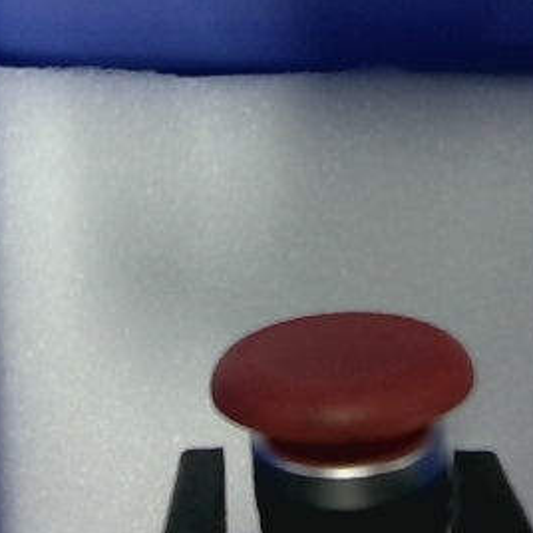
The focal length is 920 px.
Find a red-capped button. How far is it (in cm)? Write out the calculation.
Position in the image: (347, 386)
Opposite edges: (213, 387), (470, 387)
Apparent size = 470 - 213 = 257 px
Actual size: about 3.8 cm
Depth = focal length * actual size / apparent size = 920 * 3.8 / 257 = 13.6 cm
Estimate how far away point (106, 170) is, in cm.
19.5
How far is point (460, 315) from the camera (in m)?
0.196
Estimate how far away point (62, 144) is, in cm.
19.3
